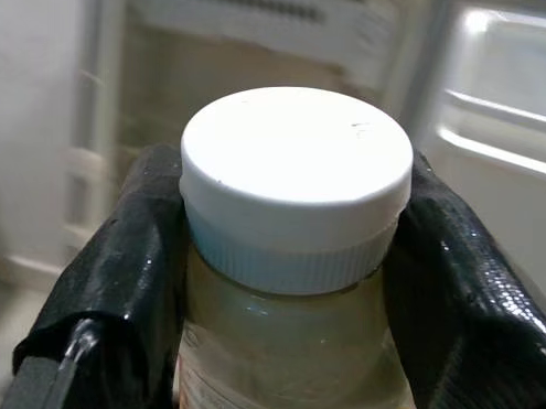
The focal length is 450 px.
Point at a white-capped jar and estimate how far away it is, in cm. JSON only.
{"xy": [296, 182], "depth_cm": 6.0}
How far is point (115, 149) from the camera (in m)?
0.643
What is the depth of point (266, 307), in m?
0.067
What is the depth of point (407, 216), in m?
0.069
